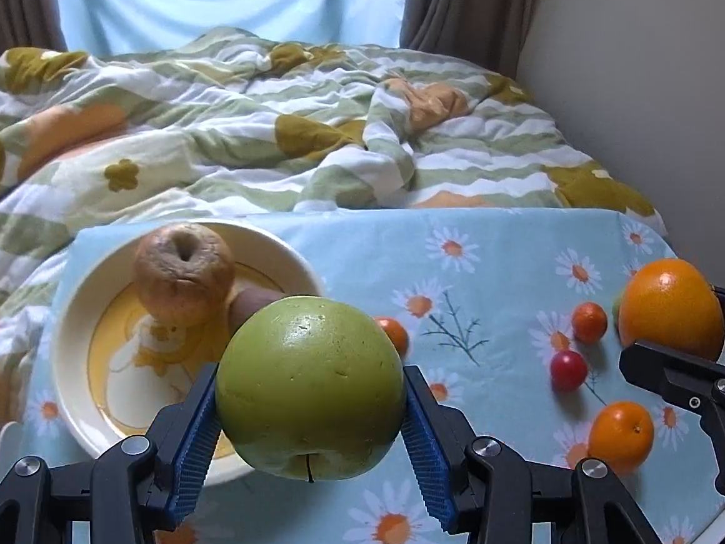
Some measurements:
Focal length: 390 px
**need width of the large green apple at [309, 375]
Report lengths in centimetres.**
5 cm

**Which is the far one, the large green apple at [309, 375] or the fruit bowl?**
the fruit bowl

